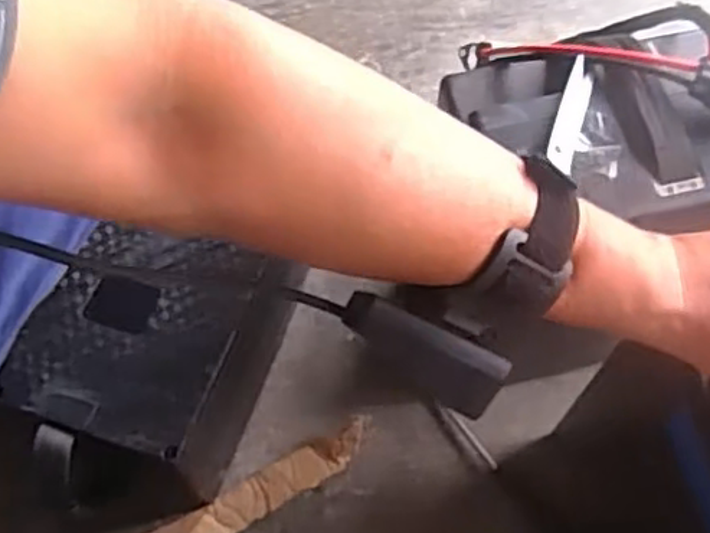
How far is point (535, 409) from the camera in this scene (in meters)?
0.76

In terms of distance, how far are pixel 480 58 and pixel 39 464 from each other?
48.3cm

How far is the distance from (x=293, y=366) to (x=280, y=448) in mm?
73

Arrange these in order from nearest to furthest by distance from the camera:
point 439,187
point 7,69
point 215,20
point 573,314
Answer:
1. point 7,69
2. point 215,20
3. point 439,187
4. point 573,314

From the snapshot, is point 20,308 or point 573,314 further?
point 20,308

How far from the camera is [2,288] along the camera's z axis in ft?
1.71

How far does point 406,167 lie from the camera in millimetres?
309

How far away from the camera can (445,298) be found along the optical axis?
1.141ft

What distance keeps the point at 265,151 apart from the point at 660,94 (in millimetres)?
334

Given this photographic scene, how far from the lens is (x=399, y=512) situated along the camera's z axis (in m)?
0.73

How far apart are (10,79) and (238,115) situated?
7.1 cm

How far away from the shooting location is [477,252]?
325mm

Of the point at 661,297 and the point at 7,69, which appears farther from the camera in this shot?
the point at 661,297

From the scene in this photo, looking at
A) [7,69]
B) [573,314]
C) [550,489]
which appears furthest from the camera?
[550,489]

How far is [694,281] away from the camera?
349 millimetres

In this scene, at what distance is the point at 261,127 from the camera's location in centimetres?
28.7

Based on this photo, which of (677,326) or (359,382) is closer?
(677,326)

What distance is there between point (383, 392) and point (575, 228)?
45.2cm

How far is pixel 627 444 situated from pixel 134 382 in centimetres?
40.3

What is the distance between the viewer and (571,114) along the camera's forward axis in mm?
529

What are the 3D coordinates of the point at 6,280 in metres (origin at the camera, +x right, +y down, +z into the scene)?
(-0.205, 0.007, 0.521)

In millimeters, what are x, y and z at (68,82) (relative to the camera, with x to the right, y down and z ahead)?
(-84, -55, 254)

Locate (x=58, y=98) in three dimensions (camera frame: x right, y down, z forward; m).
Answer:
(-0.087, -0.050, 0.255)
